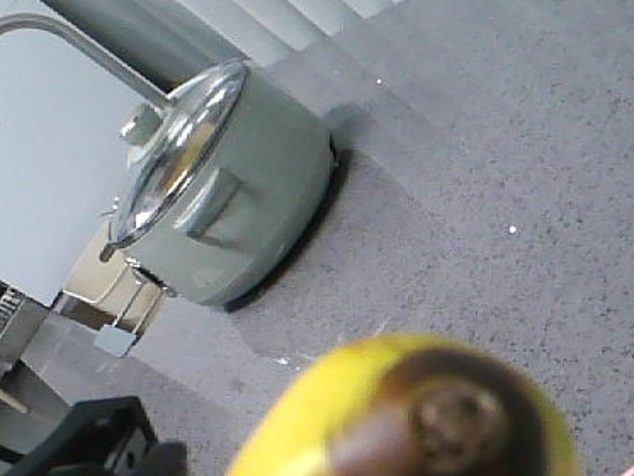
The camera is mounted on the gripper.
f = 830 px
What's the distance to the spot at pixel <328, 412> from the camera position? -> 2.9 inches
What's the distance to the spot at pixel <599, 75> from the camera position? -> 23.5 inches
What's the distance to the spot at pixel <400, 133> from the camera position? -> 32.1 inches
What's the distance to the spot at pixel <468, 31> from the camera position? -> 32.6 inches
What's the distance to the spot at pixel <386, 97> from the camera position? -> 35.5 inches
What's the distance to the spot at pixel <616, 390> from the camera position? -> 16.3 inches
